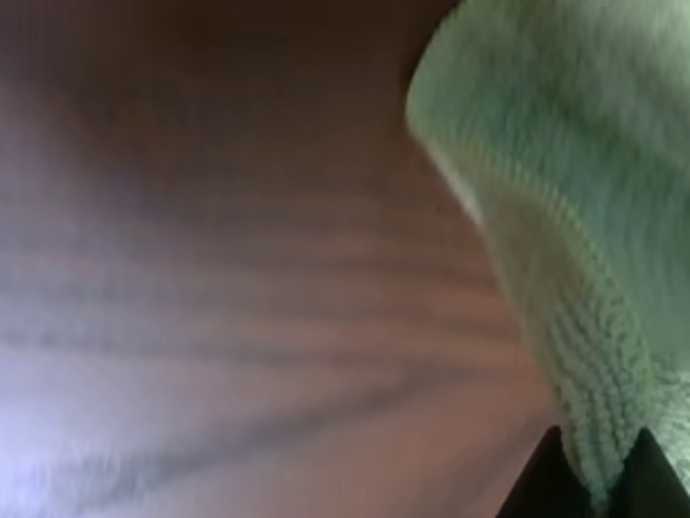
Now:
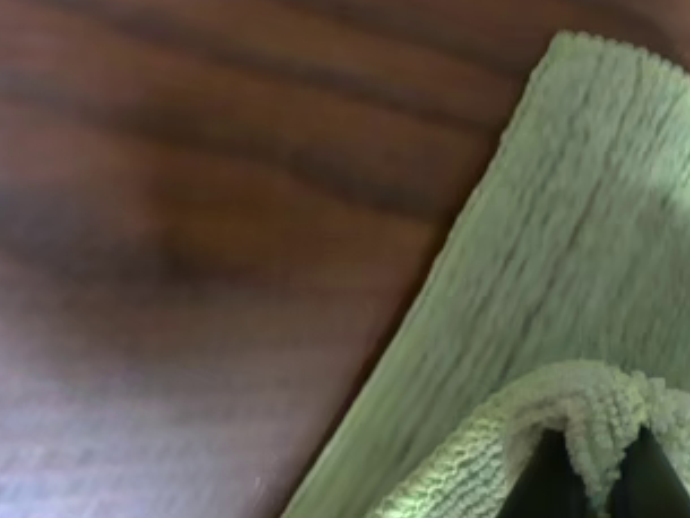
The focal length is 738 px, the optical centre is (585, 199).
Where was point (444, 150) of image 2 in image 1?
out of view
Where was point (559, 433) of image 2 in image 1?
on the gripper
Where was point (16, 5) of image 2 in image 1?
out of view
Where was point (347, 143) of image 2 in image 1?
out of view
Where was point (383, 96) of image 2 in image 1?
out of view
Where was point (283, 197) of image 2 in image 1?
out of view
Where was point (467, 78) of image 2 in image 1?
out of view
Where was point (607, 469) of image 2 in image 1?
on the gripper
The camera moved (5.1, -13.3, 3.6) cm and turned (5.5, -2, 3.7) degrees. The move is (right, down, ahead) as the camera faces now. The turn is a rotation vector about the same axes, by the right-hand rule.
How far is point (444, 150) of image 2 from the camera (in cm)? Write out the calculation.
Match in image 1: out of view, so can't triangulate
Depth ≈ 13.3 cm
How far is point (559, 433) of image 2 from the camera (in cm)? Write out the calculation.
Match in image 1: it moves with the camera, so can't triangulate
Depth ≈ 8.9 cm
